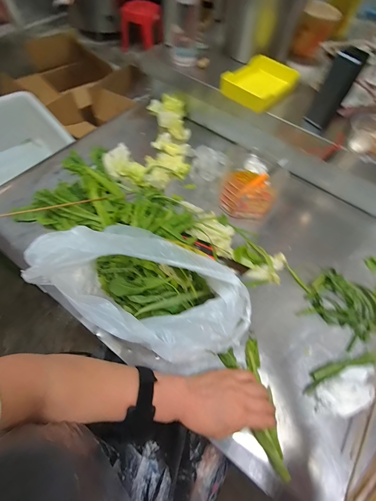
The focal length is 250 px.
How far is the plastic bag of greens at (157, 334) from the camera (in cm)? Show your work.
Edges: (34, 239), (243, 336)
Actual size ≈ 34.6 cm
Apparent size = √((243 − 34)² + (336 − 239)²) = 230 px
Depth = focal length × actual size / apparent size = 250 × 34.6 / 230 = 37.6 cm
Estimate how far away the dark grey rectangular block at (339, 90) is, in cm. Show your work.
Edges: (357, 48), (308, 130)
Actual size ≈ 19.6 cm
Apparent size = √((357 − 308)² + (130 − 48)²) = 96 px
Depth = focal length × actual size / apparent size = 250 × 19.6 / 96 = 51.0 cm
